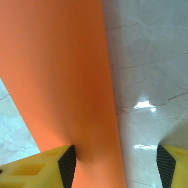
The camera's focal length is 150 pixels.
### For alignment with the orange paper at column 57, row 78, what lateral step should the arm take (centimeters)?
Around 3.3 centimeters left.

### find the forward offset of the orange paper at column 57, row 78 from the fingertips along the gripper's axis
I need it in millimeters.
12 millimeters from the fingertips.

